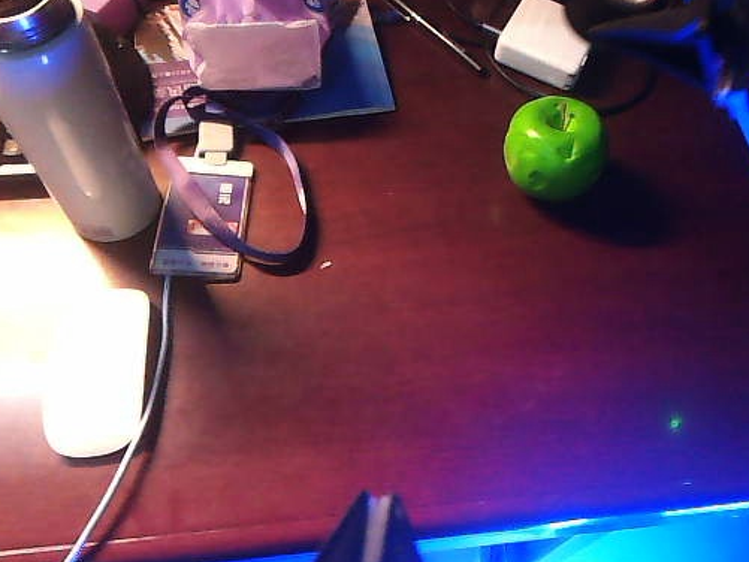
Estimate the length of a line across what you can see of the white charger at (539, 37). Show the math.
Real span ≈ 7.9 cm
Edge pixels: (508, 22), (585, 60)
Span in the image = √((585 − 508)² + (60 − 22)²) = 86 px
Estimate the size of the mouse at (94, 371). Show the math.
Real span ≈ 11.0 cm
Edge pixels: (89, 456), (100, 292)
Span in the image = √((100 − 89)² + (456 − 292)²) = 164 px
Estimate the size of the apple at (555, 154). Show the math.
Real span ≈ 8.1 cm
Edge pixels: (555, 96), (555, 201)
Span in the image = 201 − 96 = 105 px
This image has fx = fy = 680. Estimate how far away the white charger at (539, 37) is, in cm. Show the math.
Distance = focal length × real span ÷ span in the image = 680 × 7.9 ÷ 86 = 62.5 cm
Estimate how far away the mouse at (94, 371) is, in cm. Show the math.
Distance = focal length × real span ÷ span in the image = 680 × 11.0 ÷ 164 = 45.6 cm
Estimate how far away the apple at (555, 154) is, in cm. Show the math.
Distance = focal length × real span ÷ span in the image = 680 × 8.1 ÷ 105 = 52.5 cm
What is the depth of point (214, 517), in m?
0.408
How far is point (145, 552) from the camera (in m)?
0.396
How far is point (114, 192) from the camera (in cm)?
46.4
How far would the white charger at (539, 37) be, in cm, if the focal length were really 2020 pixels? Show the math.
Distance = focal length × real span ÷ span in the image = 2020 × 7.9 ÷ 86 = 185.6 cm
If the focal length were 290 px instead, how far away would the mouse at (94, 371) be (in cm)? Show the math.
Distance = focal length × real span ÷ span in the image = 290 × 11.0 ÷ 164 = 19.5 cm
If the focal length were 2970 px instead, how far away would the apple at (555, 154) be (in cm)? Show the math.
Distance = focal length × real span ÷ span in the image = 2970 × 8.1 ÷ 105 = 229.1 cm
